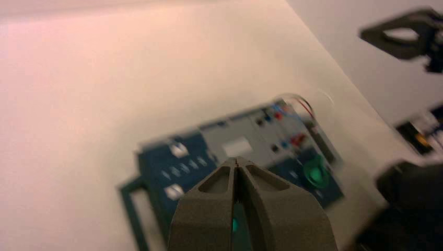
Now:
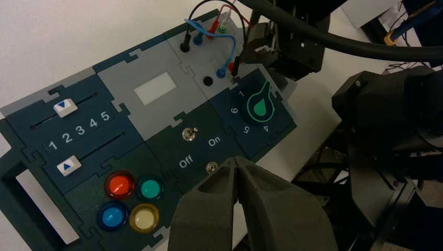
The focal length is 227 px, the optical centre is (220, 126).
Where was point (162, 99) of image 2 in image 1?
[241, 156]
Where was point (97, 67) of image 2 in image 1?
[200, 127]
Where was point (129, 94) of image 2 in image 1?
[220, 149]
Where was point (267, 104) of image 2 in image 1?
[320, 172]
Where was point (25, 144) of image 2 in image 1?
[149, 169]
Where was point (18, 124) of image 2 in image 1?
[148, 155]
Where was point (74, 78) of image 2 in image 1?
[186, 131]
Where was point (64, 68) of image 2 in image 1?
[169, 125]
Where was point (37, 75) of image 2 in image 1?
[152, 127]
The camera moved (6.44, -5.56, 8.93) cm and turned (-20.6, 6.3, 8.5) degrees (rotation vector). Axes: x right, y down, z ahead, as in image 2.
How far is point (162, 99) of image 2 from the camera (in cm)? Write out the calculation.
Same point in image 1: (241, 156)
Lens distortion: small
Without the rotation = (241, 156) rotated by (20.6, -6.3, -8.5) degrees = (214, 72)
Disparity in x = 214 − 162 = 52 px
Pixels from centre = 214 − 220 = -6 px
Depth = (focal length × move right − pixels from centre × move ahead) / disparity = (227 × 6.44 − (-6) × 8.93) / 52 = (1461.88 − (-53.58)) / 52 = 1515.46 / 52 = 29.1 cm
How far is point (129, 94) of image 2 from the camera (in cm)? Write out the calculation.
Same point in image 1: (220, 149)
Lens distortion: small
Without the rotation = (220, 149) rotated by (20.6, -6.3, -8.5) degrees = (192, 68)
Disparity in x = 192 − 129 = 63 px
Pixels from centre = 192 − 220 = -28 px
Depth = (focal length × move right − pixels from centre × move ahead) / disparity = (227 × 6.44 − (-28) × 8.93) / 63 = (1461.88 − (-250.04)) / 63 = 1711.92 / 63 = 27.2 cm
